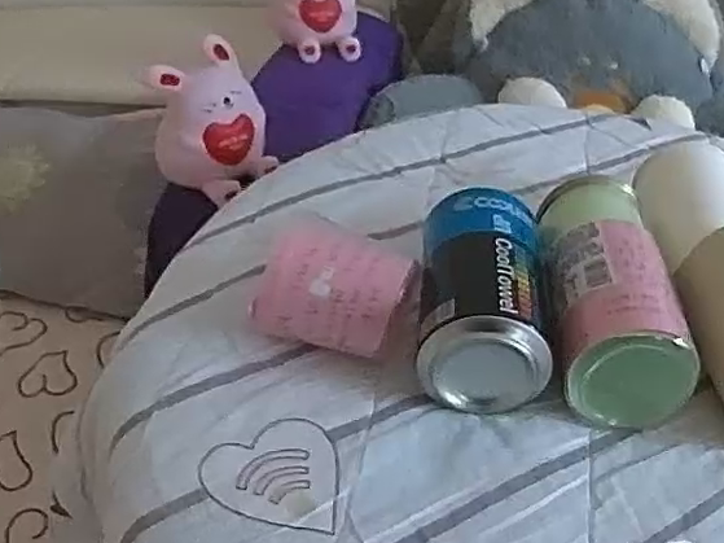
will need to grip the pink paper cup @ (329, 290), how wide is it
A) 5.8 inches
B) 3.9 inches
C) 2.6 inches
C

Can you tell how far the pink paper cup @ (329, 290) is from the camera?
A) 15.1 inches
B) 6.9 inches
A

